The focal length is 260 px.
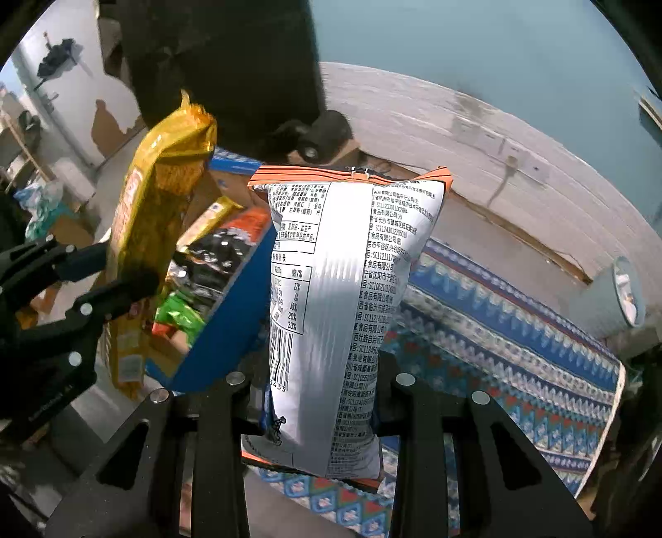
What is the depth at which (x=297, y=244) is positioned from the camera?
0.07 metres

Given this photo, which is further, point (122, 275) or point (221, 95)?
point (221, 95)

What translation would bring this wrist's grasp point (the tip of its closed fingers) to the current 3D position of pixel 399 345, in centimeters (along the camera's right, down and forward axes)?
(10.1, 6.3, 17.7)

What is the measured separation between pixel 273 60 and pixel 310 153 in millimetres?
356

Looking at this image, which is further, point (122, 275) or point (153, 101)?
point (153, 101)

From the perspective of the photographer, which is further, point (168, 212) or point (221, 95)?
point (221, 95)

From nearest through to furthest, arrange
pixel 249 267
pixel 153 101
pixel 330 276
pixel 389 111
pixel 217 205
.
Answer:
pixel 330 276 → pixel 249 267 → pixel 217 205 → pixel 153 101 → pixel 389 111

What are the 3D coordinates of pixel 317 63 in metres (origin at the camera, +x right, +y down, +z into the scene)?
(-0.009, -0.737, 0.706)

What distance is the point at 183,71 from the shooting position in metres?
0.42

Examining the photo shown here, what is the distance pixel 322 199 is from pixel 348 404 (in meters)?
0.06

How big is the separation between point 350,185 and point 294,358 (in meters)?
0.06

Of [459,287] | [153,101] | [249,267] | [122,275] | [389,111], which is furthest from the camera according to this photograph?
[389,111]

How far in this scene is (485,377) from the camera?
27.2 centimetres

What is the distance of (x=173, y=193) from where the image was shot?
0.11m

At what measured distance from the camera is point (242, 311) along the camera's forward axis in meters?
0.28

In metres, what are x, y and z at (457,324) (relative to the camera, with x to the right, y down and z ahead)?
(0.187, 0.076, 0.306)

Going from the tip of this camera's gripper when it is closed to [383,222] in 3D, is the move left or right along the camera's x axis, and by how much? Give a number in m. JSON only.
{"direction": "right", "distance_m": 0.018}

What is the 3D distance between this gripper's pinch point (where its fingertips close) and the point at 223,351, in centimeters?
18.8

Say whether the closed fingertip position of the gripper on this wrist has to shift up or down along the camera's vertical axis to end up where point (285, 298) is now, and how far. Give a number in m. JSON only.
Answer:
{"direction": "up", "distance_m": 0.027}

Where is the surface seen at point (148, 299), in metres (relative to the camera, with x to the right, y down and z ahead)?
(-0.104, 0.019, 0.130)

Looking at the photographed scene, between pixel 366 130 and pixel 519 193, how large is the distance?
605 mm

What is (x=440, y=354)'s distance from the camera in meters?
0.30

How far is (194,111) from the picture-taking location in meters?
0.10

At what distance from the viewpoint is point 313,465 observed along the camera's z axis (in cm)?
7.3

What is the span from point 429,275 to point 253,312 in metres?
0.24

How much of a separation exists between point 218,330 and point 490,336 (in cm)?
34.7

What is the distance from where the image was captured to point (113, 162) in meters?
1.52
